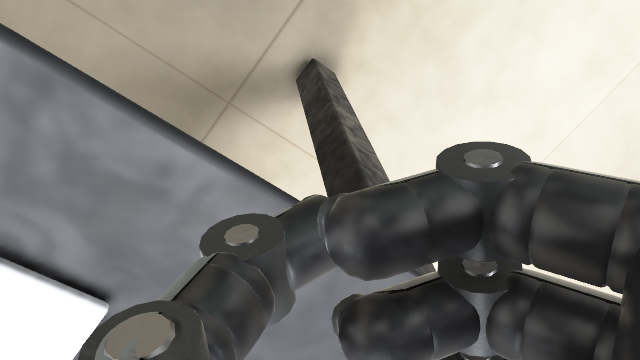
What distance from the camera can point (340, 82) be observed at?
3.107 feet

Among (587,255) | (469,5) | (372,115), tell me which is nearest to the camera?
(587,255)

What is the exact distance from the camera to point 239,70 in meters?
0.913

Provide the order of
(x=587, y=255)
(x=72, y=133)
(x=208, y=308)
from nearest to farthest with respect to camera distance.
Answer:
1. (x=587, y=255)
2. (x=208, y=308)
3. (x=72, y=133)

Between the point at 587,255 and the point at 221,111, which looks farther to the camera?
the point at 221,111

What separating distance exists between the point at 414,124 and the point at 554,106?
11.18 inches

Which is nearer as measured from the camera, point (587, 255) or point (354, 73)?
point (587, 255)

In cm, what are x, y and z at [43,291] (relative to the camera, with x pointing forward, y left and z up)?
(17.8, 9.5, -3.8)

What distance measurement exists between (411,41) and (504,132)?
11.02 inches

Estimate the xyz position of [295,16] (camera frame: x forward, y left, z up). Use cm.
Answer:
(88.2, 4.2, 27.8)

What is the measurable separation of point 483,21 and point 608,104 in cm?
33.4

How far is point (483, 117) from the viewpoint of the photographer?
1.017 meters

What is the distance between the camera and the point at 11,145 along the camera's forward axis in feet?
0.525

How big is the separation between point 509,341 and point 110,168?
13.1 centimetres

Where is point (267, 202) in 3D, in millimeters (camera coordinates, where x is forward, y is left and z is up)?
(181, 18, -8)

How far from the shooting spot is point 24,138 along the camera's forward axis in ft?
0.523

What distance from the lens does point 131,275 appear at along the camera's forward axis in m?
0.188

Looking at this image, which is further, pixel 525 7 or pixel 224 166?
pixel 525 7

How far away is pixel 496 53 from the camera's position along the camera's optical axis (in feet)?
3.143

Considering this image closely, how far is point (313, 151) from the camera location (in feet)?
3.300

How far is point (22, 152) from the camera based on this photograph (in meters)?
0.162

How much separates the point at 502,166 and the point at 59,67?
129 millimetres

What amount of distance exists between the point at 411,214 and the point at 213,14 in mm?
853
